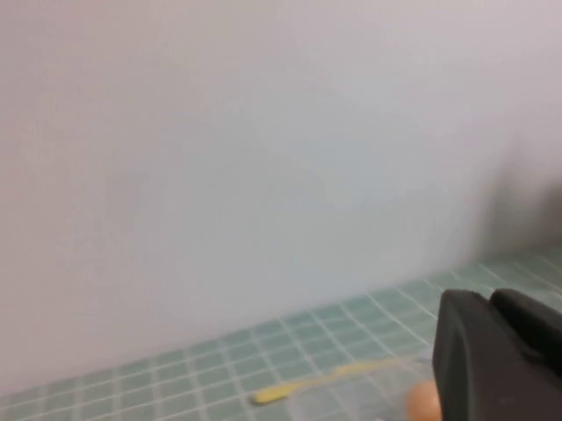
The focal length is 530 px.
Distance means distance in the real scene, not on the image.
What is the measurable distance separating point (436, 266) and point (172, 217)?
38.7 cm

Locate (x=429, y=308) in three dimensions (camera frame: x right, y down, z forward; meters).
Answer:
(0.207, 0.122, 0.717)

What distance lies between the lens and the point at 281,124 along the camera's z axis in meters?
0.639

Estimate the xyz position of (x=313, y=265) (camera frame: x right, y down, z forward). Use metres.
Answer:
(0.052, 0.064, 0.708)

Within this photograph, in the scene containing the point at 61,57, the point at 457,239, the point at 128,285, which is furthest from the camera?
the point at 457,239

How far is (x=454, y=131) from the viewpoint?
0.716m

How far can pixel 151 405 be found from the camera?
0.580 meters

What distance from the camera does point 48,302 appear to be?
61.8 cm

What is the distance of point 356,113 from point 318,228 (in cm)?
15.4

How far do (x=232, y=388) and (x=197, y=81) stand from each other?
1.126 ft

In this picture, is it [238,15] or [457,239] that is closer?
[238,15]

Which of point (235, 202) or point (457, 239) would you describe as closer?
point (235, 202)

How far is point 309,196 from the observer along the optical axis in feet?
2.224

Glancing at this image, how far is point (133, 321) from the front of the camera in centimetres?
65.6

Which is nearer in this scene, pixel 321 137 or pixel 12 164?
pixel 12 164

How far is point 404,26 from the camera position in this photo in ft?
2.141

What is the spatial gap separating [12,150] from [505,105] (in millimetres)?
616

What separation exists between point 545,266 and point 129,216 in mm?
582

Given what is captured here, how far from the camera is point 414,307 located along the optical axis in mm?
725

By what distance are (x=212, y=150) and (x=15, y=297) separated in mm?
278

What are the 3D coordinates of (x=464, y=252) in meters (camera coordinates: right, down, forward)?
(0.274, 0.050, 0.777)

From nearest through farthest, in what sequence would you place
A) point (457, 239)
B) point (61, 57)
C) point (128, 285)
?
point (61, 57) < point (128, 285) < point (457, 239)

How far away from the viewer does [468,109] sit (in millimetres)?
713
